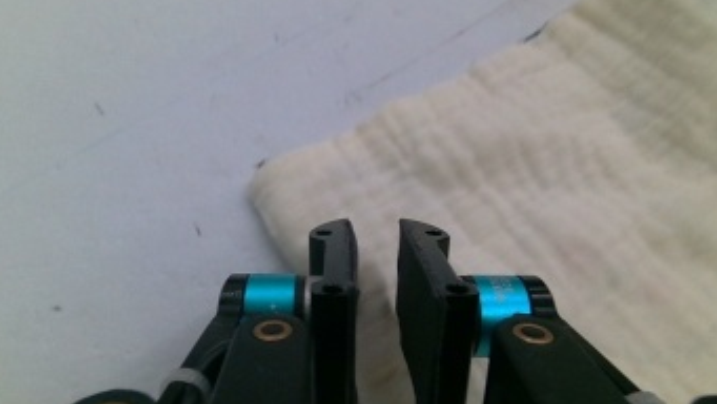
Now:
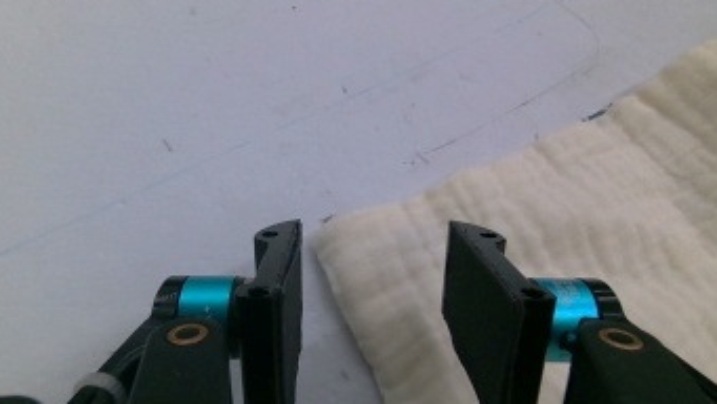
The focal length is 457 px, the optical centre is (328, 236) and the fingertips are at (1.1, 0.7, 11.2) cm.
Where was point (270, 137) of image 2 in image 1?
[201, 92]
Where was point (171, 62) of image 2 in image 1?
[98, 27]
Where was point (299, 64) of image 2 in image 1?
[229, 16]
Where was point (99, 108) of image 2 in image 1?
[29, 79]
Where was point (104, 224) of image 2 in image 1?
[41, 190]
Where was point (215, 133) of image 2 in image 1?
[146, 93]
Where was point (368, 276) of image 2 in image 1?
[301, 213]
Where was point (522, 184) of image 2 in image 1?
[454, 108]
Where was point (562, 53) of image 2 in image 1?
out of view
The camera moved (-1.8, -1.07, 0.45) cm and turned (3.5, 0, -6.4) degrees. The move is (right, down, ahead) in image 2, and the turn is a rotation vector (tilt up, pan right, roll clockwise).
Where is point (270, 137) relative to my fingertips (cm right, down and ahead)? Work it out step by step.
Same point in image 1: (201, 92)
Lens distortion: small
With the camera's turn undone = (201, 92) rotated by (-3.5, 0, 6.4) degrees = (218, 109)
Parallax in x = 218 − 270 = -52 px
Pixels from centre = 218 − 328 = -110 px
Depth = (focal length × move right − pixels from centre × move ahead) / parallax = (457 × (-1.8) − (-110) × 0.45) / (-52) = (-822.6 − (-49.5)) / (-52) = -773.1 / (-52) = 14.9 cm
Right of the camera = (x − centre x) × depth / focal length = (270 − 328) × 14.9 / 457 = -1.9 cm
Down from the camera = (y − centre y) × depth / focal length = (137 − 236) × 14.9 / 457 = -3.2 cm
From the fingertips = (right, down, depth) − fingertips = (-1.9, -3.2, 14.9) − (1.1, 0.7, 11.2) = (-3.0, -3.9, 3.7) cm
Between the fingers? no
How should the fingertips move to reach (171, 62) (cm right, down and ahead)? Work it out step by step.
Same point in image 1: (98, 27)
Lens distortion: small
With the camera's turn undone = (98, 27) rotated by (-3.5, 0, 6.4) degrees = (127, 36)
Parallax in x = 127 − 171 = -44 px
Pixels from centre = 127 − 328 = -201 px
Depth = (focal length × move right − pixels from centre × move ahead) / parallax = (457 × (-1.8) − (-201) × 0.45) / (-44) = (-822.6 − (-90.45)) / (-44) = -732.15 / (-44) = 16.6 cm
Right of the camera = (x − centre x) × depth / focal length = (171 − 328) × 16.6 / 457 = -5.7 cm
Down from the camera = (y − centre y) × depth / focal length = (62 − 236) × 16.6 / 457 = -6.3 cm
From the fingertips = (right, down, depth) − fingertips = (-5.7, -6.3, 16.6) − (1.1, 0.7, 11.2) = (-6.8, -7.0, 5.4) cm
Between the fingers? no
